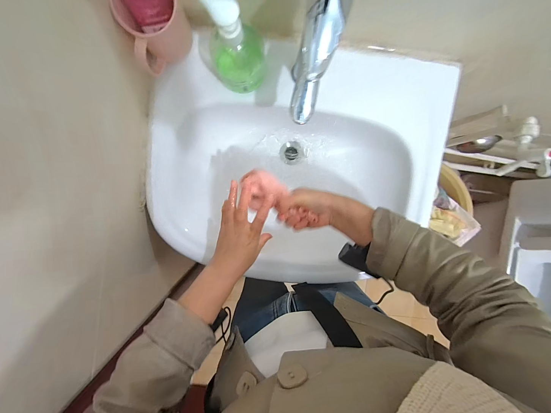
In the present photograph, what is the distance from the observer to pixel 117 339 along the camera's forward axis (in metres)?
0.42

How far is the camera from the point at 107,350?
0.40 metres

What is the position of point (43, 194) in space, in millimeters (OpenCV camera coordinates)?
(-261, -13, 262)

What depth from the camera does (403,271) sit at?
31.0 centimetres

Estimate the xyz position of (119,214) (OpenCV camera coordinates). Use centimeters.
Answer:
(-26.5, 1.4, 39.6)

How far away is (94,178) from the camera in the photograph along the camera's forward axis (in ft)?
1.10

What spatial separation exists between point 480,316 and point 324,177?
0.41 meters

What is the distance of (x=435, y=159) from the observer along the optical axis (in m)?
0.45

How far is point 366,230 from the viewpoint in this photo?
1.121 feet

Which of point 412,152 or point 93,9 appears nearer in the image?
point 93,9

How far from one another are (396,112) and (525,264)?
1162 mm

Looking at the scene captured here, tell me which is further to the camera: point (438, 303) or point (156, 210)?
point (156, 210)

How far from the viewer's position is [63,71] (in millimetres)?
288

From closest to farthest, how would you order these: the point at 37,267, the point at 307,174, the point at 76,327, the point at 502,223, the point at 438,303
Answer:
the point at 37,267 → the point at 438,303 → the point at 76,327 → the point at 307,174 → the point at 502,223

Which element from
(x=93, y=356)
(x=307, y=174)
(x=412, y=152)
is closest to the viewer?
(x=93, y=356)

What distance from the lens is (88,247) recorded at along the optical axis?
33.2 centimetres

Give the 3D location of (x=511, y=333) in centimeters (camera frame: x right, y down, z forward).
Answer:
(21.5, 11.6, 21.2)

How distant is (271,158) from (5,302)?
0.48m

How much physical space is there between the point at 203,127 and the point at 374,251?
421 mm

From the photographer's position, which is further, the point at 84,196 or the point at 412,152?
the point at 412,152

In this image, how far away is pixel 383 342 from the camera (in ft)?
0.95

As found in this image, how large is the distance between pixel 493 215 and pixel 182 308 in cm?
135.5

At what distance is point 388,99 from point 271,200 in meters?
0.31
